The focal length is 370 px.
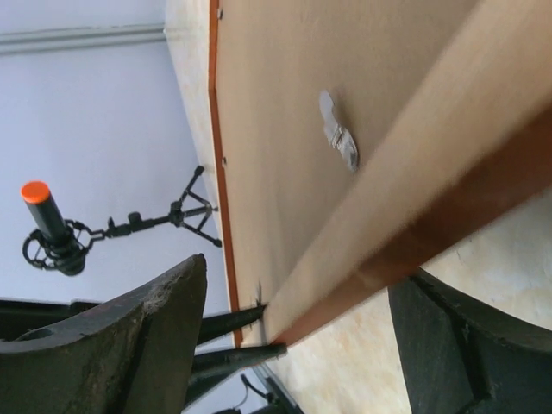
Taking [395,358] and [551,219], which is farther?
[395,358]

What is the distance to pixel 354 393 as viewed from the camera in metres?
0.329

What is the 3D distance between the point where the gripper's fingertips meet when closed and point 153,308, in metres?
0.066

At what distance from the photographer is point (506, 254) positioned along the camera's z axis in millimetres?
139

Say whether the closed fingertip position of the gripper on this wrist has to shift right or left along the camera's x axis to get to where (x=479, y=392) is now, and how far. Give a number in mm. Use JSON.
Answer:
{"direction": "right", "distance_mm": 31}

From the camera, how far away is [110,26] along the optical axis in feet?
2.653

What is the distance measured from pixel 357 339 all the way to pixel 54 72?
82.7 centimetres

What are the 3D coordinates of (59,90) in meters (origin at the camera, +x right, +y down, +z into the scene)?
(-0.446, -0.241, 0.809)

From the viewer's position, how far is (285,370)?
0.578m

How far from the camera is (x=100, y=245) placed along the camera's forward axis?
2.694 ft

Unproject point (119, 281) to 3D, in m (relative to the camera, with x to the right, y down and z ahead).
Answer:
(-0.334, 0.161, 0.829)

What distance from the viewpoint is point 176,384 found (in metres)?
0.113

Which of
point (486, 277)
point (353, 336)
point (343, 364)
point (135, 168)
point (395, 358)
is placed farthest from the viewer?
point (135, 168)

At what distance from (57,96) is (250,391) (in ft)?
2.349

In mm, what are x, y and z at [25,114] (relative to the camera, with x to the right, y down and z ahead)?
(-501, -186, 789)

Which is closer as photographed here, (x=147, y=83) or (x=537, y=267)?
(x=537, y=267)

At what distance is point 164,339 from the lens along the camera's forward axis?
0.338 ft

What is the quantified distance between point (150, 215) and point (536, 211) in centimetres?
81.6

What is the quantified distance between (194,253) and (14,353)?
0.842 metres

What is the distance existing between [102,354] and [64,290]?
2.763 ft

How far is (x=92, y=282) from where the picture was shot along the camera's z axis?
0.814 m

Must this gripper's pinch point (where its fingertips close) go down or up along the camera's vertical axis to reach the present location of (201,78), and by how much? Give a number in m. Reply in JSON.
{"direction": "up", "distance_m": 0.222}

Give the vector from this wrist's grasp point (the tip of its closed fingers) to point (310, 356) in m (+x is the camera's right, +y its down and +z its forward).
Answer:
(0.032, 0.151, 0.277)

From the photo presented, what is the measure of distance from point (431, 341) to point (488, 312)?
0.018 metres

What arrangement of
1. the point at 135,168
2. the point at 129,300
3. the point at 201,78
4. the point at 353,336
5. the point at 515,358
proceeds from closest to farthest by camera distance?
the point at 515,358
the point at 129,300
the point at 353,336
the point at 201,78
the point at 135,168

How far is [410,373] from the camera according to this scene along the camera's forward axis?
0.370 ft

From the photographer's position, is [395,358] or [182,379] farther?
[395,358]
